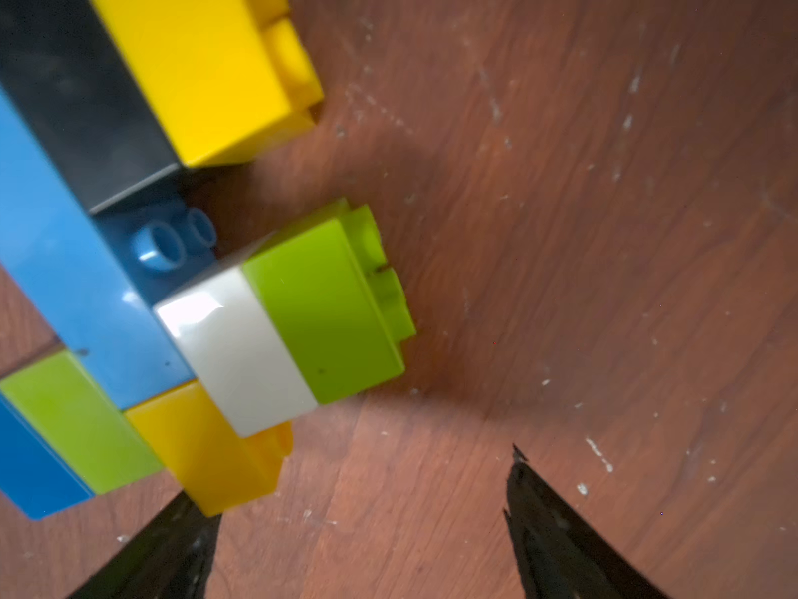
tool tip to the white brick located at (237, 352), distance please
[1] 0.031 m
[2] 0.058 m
2
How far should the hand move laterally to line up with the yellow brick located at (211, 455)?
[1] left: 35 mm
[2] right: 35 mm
1
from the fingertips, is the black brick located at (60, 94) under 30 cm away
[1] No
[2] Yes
2
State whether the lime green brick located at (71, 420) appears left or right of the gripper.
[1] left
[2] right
1
